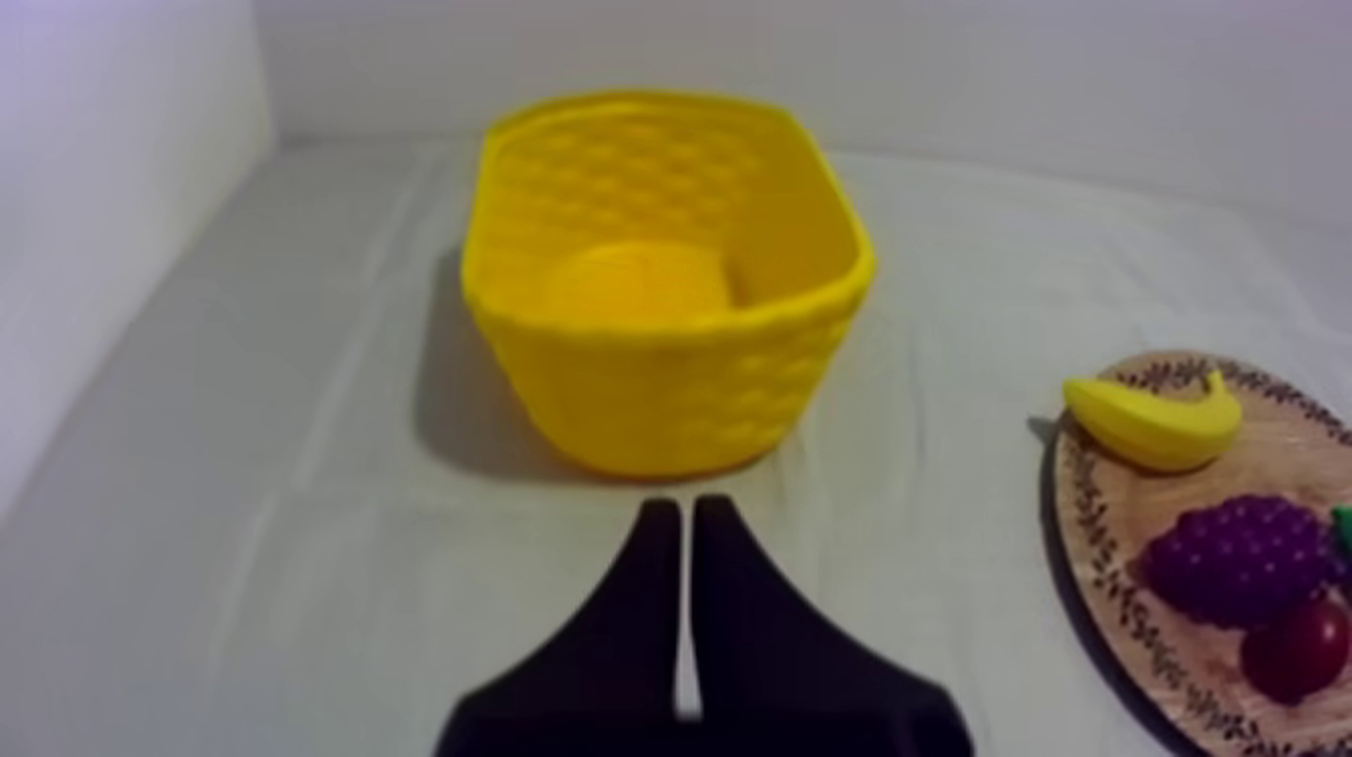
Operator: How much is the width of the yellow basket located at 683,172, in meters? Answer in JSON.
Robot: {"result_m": 0.182}
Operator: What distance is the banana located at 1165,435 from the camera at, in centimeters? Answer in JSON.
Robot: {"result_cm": 38.4}
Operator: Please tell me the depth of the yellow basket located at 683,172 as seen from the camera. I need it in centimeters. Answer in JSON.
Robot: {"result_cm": 50.3}
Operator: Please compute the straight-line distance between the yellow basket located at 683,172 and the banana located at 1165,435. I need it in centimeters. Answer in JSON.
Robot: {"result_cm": 34.7}
